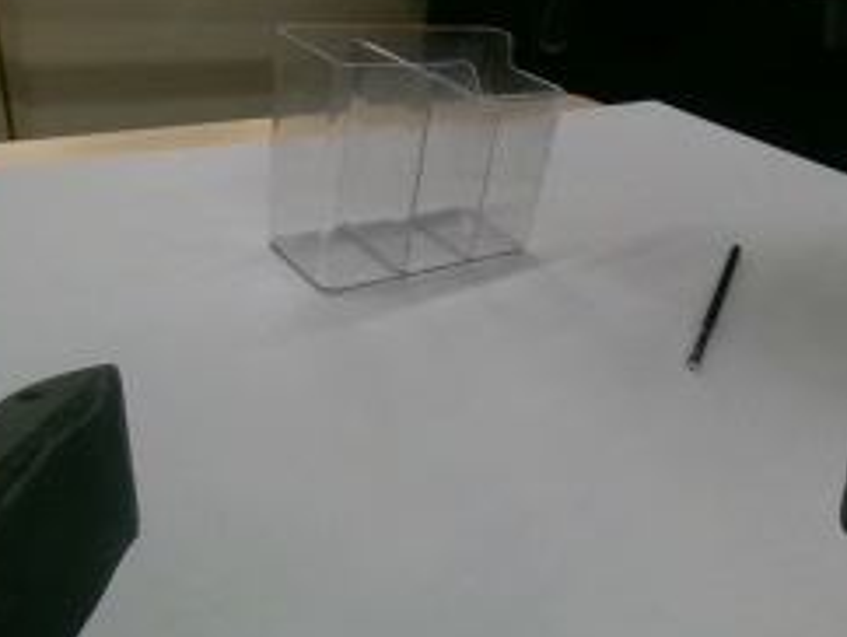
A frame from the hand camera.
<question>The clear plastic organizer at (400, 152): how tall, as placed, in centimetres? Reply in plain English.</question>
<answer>It's 9.8 cm tall.</answer>
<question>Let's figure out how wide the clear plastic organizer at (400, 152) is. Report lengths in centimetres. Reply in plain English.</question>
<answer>I'd say 12.9 cm.</answer>
